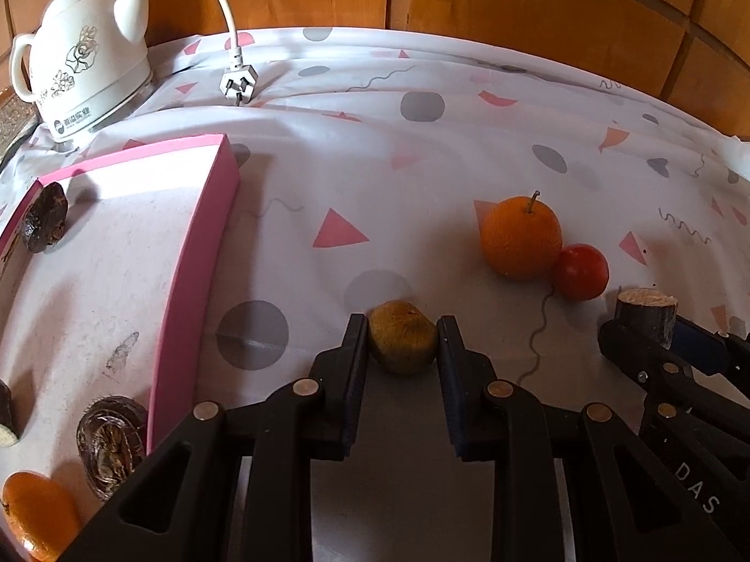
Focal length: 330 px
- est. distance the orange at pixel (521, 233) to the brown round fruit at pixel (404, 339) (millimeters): 67
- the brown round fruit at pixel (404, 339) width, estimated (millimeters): 23
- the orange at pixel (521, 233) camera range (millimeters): 133
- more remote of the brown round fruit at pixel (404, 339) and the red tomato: red tomato
